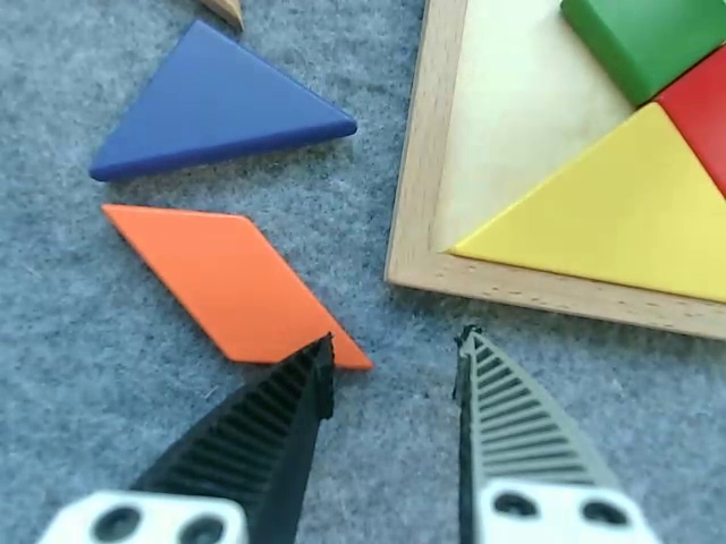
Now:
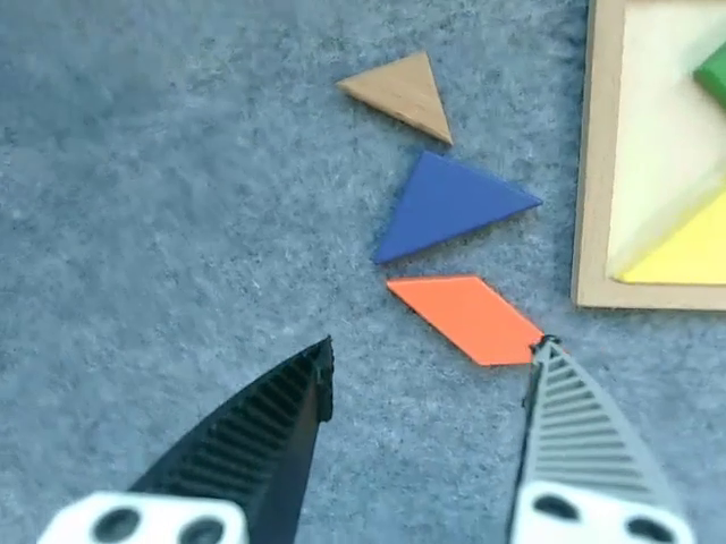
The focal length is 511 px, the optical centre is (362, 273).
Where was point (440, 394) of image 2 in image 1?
[169, 415]
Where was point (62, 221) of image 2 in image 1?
out of view
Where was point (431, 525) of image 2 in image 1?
out of view
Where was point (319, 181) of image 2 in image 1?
[37, 47]
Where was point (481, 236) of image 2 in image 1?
[269, 168]
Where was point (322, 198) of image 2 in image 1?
[37, 72]
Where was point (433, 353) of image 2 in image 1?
[168, 341]
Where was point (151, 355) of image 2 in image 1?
out of view
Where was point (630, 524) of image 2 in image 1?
on the gripper
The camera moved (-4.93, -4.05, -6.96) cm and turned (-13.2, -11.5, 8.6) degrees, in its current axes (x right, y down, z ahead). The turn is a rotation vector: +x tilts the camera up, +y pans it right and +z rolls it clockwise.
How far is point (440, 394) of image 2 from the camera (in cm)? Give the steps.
In image 1: (169, 415)
Lens distortion: small
With the camera's turn undone = (169, 415) rotated by (13.2, 11.5, -8.6) degrees = (297, 307)
Parallax in x = 297 − 440 = -143 px
Pixels from centre = 297 − 362 = -65 px
Depth = (focal length × move right − pixels from centre × move ahead) ÷ parallax = (511 × (-4.93) − (-65) × (-6.96)) ÷ (-143) = (-2519.23 − 452.4) ÷ (-143) = -2971.63 ÷ (-143) = 20.8 cm
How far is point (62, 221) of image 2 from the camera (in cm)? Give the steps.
In image 1: out of view, so can't triangulate
Depth by eye ≈ 21.6 cm
